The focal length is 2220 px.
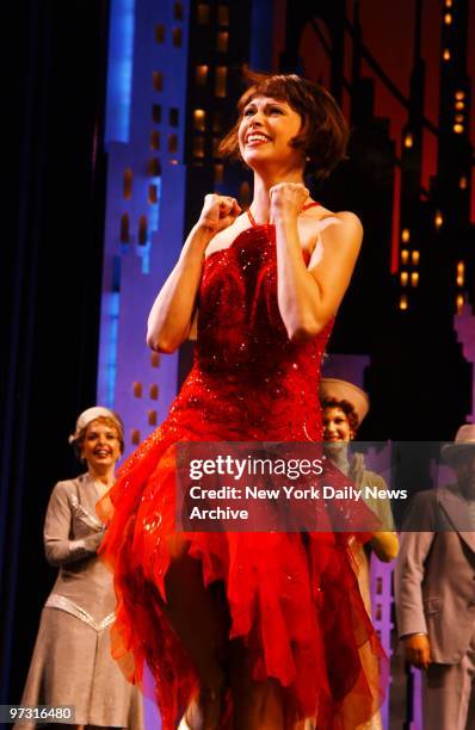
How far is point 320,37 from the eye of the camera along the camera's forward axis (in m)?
8.08

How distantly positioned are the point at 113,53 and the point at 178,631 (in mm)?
4774

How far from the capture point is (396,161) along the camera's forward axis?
8054 millimetres

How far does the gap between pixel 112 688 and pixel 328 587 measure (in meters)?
3.70

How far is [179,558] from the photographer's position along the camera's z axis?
11.4 feet

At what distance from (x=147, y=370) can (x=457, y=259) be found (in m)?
1.22

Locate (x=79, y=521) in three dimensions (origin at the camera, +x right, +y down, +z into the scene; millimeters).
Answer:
(-525, 521, 7380)

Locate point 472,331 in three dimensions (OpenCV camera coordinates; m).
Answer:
(0.85, -0.12, 8.03)

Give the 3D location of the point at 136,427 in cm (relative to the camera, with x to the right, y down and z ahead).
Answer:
(-36, 23, 799)

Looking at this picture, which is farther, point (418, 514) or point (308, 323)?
point (418, 514)

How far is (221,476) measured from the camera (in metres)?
3.56

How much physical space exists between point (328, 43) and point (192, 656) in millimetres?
4865

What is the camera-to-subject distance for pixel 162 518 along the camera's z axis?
351 cm

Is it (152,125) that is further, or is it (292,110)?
(152,125)

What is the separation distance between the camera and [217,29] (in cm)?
801

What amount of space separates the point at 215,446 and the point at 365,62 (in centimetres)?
473

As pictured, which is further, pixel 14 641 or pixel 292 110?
pixel 14 641

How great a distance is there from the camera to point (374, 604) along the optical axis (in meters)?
8.00

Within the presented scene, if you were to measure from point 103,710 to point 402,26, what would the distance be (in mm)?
2724

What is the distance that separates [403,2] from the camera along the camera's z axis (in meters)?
8.03

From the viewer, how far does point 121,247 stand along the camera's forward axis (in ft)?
26.2
